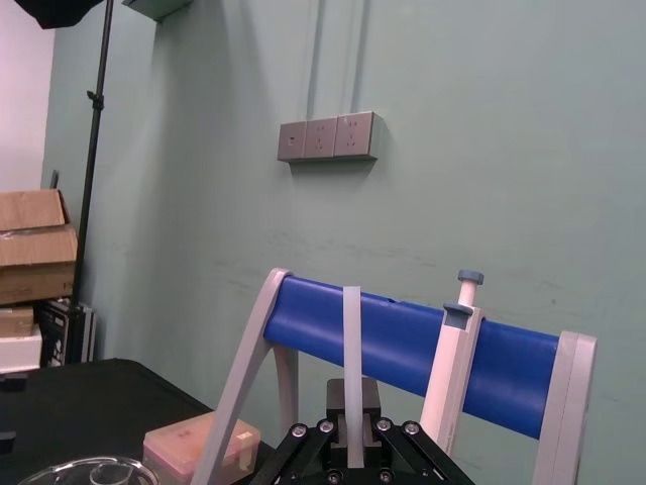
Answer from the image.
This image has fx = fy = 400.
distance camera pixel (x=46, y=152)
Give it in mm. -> 2319 millimeters.
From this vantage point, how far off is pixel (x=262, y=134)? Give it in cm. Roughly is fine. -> 106 centimeters.
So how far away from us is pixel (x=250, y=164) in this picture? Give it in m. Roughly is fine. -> 1.08 meters.
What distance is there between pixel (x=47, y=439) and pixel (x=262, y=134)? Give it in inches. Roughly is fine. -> 31 inches.
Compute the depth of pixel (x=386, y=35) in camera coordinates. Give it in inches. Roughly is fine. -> 32 inches.
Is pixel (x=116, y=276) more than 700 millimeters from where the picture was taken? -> Yes.
